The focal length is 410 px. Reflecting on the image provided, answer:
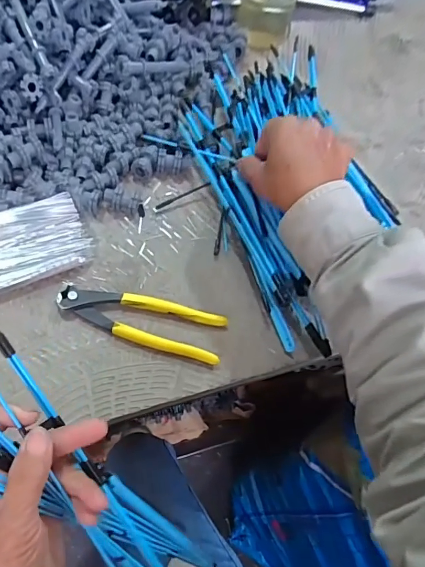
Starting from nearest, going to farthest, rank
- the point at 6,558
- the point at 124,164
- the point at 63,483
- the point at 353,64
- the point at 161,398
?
1. the point at 6,558
2. the point at 63,483
3. the point at 161,398
4. the point at 124,164
5. the point at 353,64

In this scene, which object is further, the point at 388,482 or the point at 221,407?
the point at 221,407

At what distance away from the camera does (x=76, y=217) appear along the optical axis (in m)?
0.441

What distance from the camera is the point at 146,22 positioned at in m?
0.586

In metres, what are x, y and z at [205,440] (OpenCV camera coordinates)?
(-0.017, 0.425, 1.051)

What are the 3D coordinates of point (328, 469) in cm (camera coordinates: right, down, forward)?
(19.3, 31.7, 68.3)

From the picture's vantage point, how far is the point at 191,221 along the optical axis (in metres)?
0.493

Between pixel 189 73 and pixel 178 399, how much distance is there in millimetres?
410

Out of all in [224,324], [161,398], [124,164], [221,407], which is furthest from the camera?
[221,407]

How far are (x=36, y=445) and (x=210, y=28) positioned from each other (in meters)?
0.594

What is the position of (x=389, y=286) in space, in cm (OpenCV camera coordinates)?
(11.9, 1.1, 33.3)

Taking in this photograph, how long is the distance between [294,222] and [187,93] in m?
0.268

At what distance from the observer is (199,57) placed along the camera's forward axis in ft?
1.991

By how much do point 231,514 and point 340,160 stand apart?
2.901 feet

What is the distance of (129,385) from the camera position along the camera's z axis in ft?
1.221

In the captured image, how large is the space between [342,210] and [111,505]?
0.294m

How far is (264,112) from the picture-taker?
0.566 m

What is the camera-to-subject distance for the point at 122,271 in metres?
0.438

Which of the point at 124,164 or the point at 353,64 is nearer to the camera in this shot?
the point at 124,164

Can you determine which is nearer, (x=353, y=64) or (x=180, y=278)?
(x=180, y=278)

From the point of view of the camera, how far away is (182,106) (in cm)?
55.7

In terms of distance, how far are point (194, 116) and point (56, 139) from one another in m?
0.170

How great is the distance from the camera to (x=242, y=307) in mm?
448
